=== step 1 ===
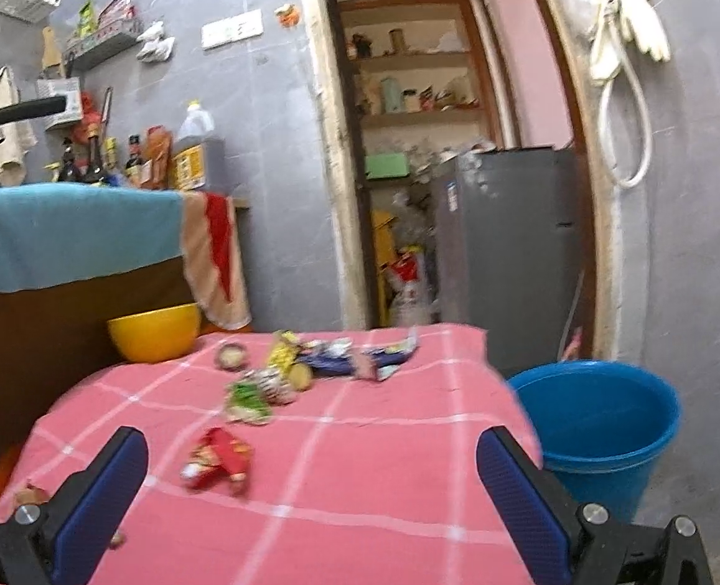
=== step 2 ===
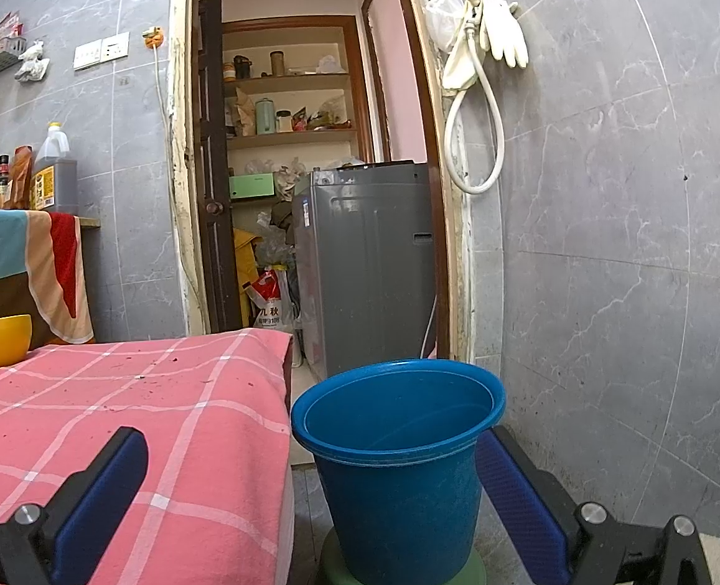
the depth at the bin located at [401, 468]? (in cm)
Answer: 33.7 centimeters
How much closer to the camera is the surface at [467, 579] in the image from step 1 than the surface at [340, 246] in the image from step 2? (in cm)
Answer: 115.6 centimeters
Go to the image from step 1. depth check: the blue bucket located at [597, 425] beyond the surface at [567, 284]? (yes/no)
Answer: no
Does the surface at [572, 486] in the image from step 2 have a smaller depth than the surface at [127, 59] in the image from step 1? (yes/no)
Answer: yes
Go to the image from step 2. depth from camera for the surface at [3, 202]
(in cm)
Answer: 64.2 centimeters
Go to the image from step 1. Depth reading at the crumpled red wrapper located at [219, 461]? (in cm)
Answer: 21.9 centimeters
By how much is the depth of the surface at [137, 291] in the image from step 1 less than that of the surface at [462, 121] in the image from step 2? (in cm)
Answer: 44.3 centimeters
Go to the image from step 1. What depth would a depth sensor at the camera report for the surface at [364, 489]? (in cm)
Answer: 21.1 centimeters
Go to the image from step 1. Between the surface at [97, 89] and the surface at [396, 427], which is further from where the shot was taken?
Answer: the surface at [97, 89]
